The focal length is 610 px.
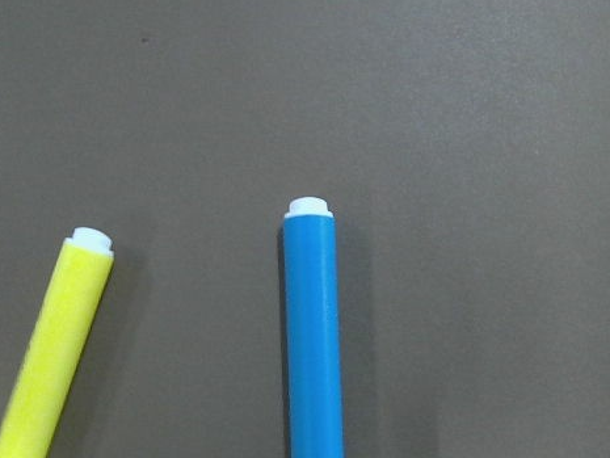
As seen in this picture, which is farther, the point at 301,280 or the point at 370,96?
the point at 370,96

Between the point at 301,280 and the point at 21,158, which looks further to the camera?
the point at 21,158

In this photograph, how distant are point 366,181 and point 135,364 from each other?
9.4 centimetres

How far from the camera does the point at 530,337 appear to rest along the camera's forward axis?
190 mm

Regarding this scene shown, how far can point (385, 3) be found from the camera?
0.21m

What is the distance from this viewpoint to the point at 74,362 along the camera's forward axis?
0.600 feet

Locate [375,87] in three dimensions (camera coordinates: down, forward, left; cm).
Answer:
(-4.7, 20.3, -2.4)

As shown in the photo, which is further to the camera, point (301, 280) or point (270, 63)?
point (270, 63)

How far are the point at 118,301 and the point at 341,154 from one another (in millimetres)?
86

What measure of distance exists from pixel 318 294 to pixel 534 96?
9.9cm

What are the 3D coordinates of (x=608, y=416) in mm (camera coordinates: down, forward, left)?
(58, 186, -94)

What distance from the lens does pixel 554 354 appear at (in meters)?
0.19

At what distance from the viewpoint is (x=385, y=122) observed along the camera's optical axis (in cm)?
20.1

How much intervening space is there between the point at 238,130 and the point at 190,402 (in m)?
0.09

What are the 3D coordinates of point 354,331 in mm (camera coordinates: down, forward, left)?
(33, 192, -16)

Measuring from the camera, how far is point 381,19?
206 mm

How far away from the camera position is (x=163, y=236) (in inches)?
7.73

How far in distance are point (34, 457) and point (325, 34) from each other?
16.1cm

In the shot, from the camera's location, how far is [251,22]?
0.678 ft

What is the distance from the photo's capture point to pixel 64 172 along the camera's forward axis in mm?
200

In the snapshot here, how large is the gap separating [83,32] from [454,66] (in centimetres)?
12.6
